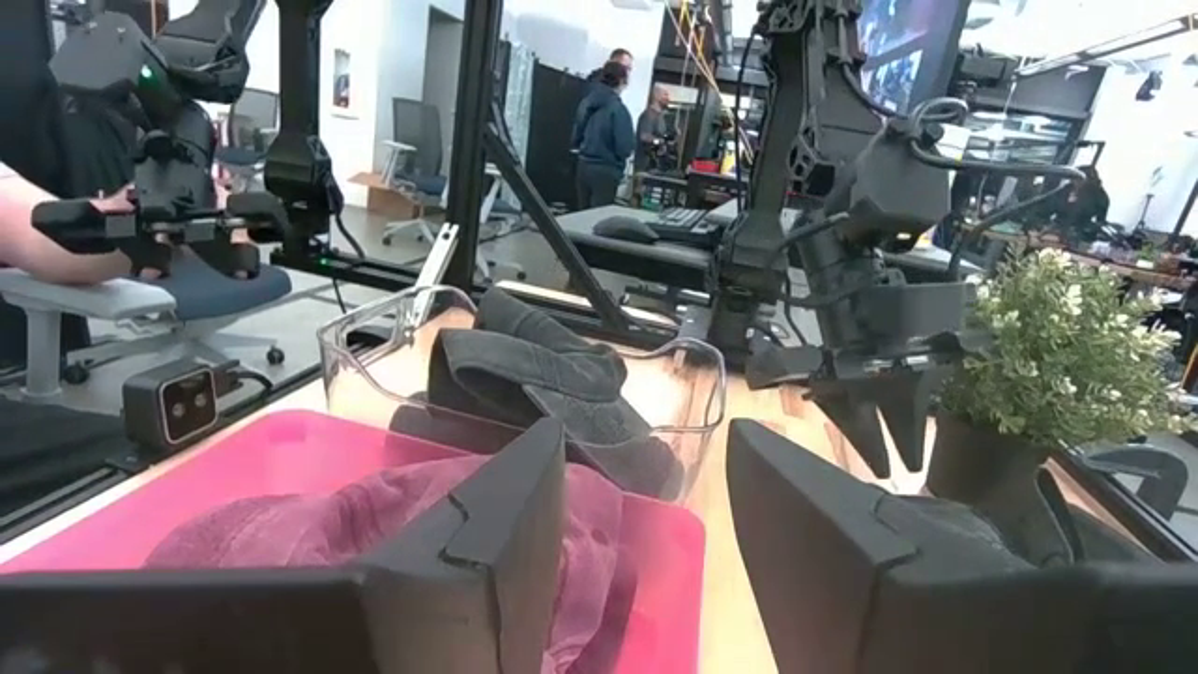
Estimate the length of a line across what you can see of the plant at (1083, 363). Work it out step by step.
Physical size ≈ 13.3 cm
Opposite edges: (1051, 450), (1115, 278)
Apparent size = √((1115 − 1051)² + (450 − 278)²) = 184 px
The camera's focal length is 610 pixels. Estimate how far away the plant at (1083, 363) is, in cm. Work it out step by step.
Distance = focal length × physical size ÷ apparent size = 610 × 13.3 ÷ 184 = 44.1 cm
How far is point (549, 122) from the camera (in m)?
4.415
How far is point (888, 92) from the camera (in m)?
1.059
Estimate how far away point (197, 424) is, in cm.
42.6
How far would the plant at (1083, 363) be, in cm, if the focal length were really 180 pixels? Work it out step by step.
Distance = focal length × physical size ÷ apparent size = 180 × 13.3 ÷ 184 = 13.0 cm
